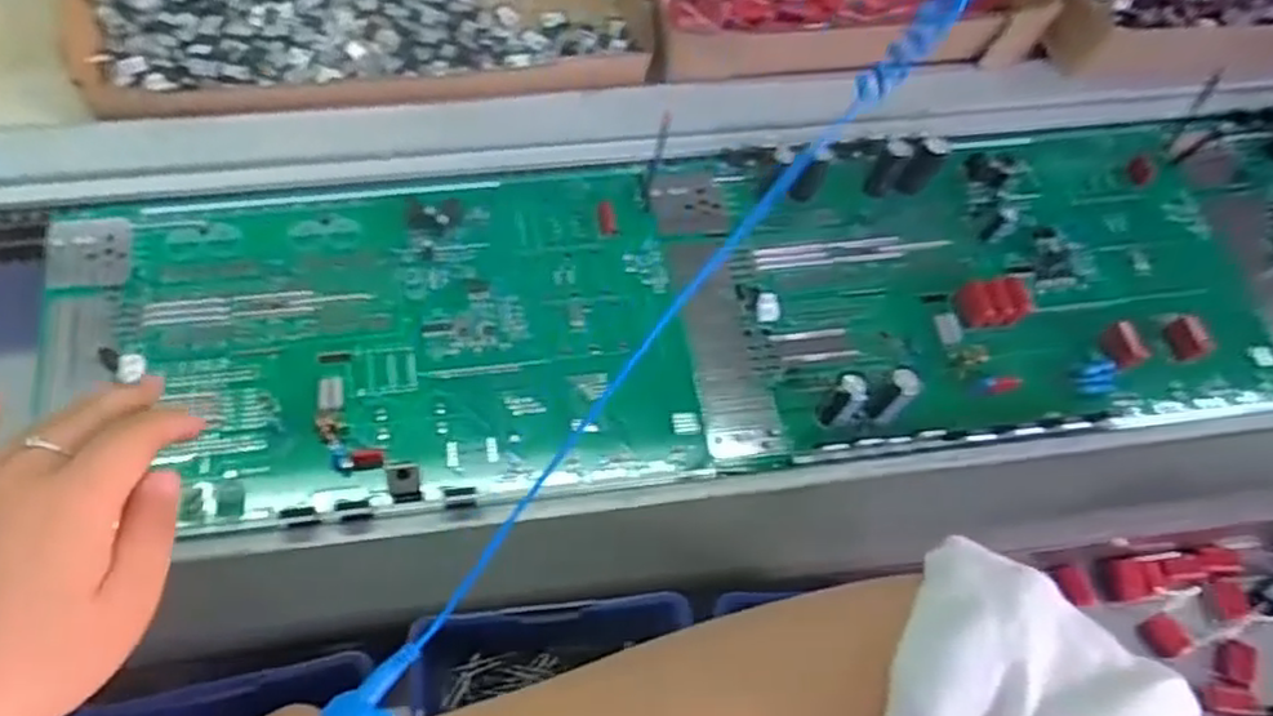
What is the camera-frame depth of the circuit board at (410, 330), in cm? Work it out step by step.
Edge pixels: (32, 394), (686, 342)
Physical size across the view: about 32.1 cm
Size in the image = sqrt((686 - 32)^2 + (394 - 342)^2) = 656 px
Focal length: about 850 px
Distance from the camera = focal length * physical size / size in the image = 850 * 32.1 / 656 = 41.6 cm
